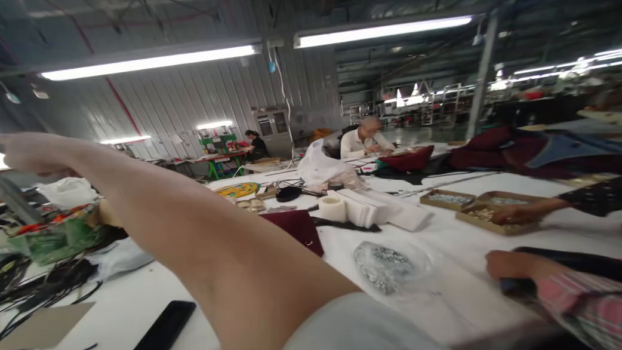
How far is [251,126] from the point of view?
4326 millimetres

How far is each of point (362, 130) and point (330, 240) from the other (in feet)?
4.894

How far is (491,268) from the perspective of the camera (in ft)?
1.754

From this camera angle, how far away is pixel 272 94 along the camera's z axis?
429.3cm

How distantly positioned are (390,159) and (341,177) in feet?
1.627

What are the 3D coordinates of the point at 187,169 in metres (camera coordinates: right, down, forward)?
(-3.364, -0.216, 4.471)

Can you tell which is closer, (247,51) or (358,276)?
(358,276)

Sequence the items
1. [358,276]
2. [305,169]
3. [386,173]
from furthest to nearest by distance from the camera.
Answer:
1. [386,173]
2. [305,169]
3. [358,276]

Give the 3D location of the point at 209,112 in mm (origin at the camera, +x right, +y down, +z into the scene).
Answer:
(-2434, -2007, 4125)

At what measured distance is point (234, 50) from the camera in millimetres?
1060

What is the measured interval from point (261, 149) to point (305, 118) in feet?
5.095

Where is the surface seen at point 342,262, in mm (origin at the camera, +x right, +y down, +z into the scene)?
(88, 342, 562)

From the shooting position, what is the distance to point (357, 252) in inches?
22.94

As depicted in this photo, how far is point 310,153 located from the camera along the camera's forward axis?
3.183 ft

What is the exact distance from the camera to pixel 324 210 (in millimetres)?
805

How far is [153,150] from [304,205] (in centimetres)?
547.6

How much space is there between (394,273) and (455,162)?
3.894ft

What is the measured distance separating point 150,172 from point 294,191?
980mm

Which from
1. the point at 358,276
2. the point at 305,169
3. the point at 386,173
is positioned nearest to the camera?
the point at 358,276

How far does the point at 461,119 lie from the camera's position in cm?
778.6

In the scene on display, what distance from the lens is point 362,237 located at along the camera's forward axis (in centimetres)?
68.2

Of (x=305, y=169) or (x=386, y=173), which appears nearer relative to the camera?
(x=305, y=169)
